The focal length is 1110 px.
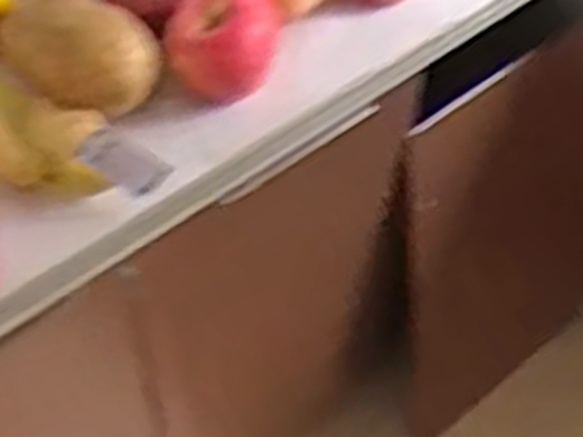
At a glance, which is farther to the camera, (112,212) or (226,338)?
(226,338)

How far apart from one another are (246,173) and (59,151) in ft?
0.515

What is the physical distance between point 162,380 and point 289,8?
541mm

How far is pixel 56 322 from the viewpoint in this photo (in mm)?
1221

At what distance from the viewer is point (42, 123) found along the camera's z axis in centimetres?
87.1

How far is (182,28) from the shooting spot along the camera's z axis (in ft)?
2.898

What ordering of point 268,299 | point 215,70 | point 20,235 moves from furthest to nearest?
point 268,299 → point 215,70 → point 20,235

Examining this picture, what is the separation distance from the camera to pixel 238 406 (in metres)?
1.399

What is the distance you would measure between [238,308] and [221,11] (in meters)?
0.512

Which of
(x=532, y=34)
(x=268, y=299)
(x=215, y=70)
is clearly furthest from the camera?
(x=268, y=299)

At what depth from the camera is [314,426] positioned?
4.830 feet

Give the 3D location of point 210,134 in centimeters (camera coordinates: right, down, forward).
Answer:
(-6.6, -6.9, 91.2)

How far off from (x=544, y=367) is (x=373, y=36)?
0.832m

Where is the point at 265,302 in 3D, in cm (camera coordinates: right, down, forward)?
(-3.1, 10.0, 132.0)

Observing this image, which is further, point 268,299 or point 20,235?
point 268,299

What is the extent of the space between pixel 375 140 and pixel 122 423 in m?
0.470

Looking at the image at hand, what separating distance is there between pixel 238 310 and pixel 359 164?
0.793 ft

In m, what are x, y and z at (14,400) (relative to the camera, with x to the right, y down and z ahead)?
(-0.308, 0.203, 1.249)

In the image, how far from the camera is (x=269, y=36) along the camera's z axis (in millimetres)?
912

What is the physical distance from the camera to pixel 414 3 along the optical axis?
3.284 feet

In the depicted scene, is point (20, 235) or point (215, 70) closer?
point (20, 235)

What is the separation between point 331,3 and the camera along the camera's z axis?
3.281 ft

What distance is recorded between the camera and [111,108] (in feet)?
2.958
